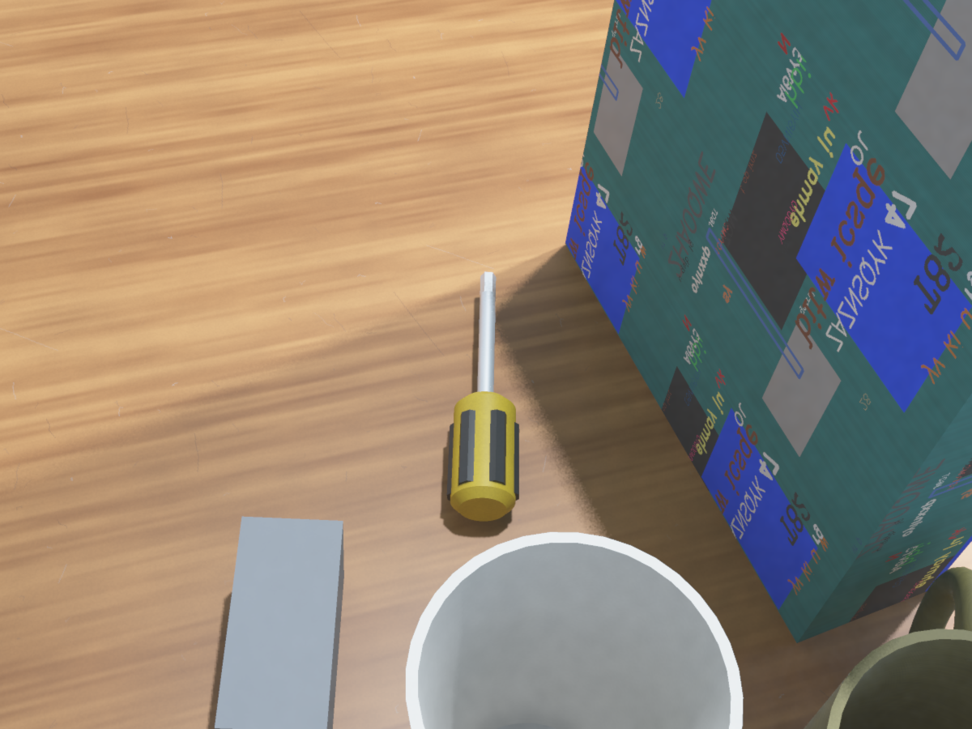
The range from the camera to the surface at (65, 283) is 0.505 metres.
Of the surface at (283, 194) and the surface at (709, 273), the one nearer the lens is the surface at (709, 273).
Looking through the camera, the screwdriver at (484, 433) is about 0.453 metres away.
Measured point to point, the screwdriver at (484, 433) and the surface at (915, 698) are 0.164 metres apart.
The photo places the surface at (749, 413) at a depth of 0.426 metres.
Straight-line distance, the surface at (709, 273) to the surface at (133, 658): 0.227 metres.
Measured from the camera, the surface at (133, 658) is 0.420 metres away.
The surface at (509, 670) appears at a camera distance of 0.385 metres.
